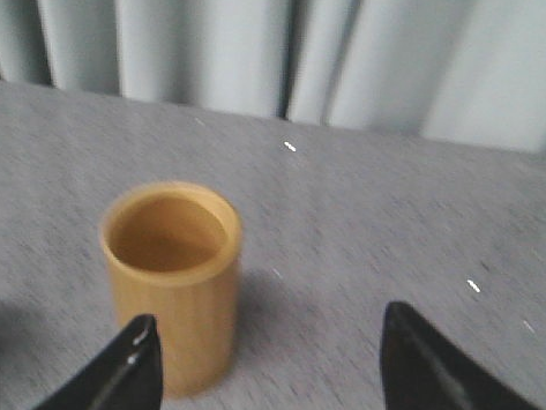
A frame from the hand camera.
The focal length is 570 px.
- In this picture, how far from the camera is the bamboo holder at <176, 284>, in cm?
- About 29.8cm
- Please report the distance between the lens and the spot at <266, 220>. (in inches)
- About 20.7in
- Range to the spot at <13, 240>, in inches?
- About 19.0in
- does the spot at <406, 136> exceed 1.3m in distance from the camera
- No
